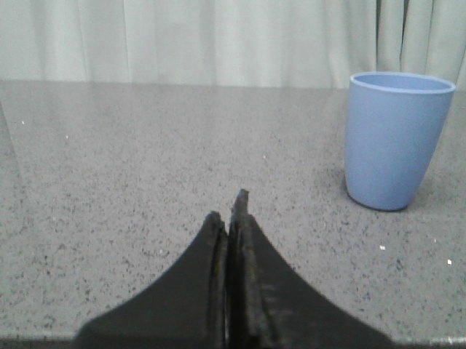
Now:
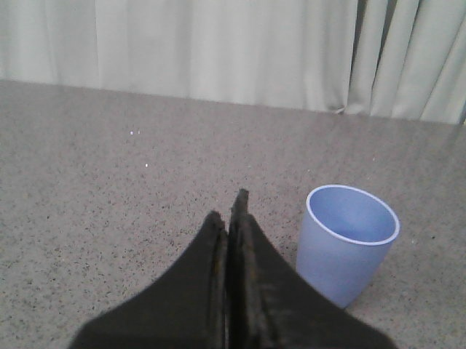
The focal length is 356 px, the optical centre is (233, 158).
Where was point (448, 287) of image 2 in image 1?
out of view
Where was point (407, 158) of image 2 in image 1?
[449, 112]
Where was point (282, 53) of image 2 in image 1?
[304, 30]
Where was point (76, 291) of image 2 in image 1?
[115, 199]
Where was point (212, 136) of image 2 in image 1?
[242, 105]
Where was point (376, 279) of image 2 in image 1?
[439, 187]
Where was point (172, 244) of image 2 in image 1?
[211, 169]
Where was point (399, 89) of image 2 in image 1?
[428, 58]
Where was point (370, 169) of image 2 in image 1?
hidden
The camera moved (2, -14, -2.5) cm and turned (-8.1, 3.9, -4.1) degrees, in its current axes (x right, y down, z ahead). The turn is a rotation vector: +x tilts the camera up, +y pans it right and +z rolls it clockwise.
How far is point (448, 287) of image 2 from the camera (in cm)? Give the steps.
In image 1: out of view, so can't triangulate
Depth ≈ 39.1 cm
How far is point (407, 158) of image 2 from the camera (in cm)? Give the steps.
In image 1: (449, 112)
Lens distortion: small
Without the rotation = (449, 112) rotated by (8.1, -3.9, 4.1) degrees = (426, 77)
Disparity in y = 77 - 158 = -81 px
Pixels from centre = 77 - 158 = -81 px
Depth = (focal length · move down - pixels from centre · move ahead) / disparity = (356 · (-14) - (-81) · (-2.5)) / (-81) = (-4984 - 202.5) / (-81) = -5186.5 / (-81) = 64.0 cm
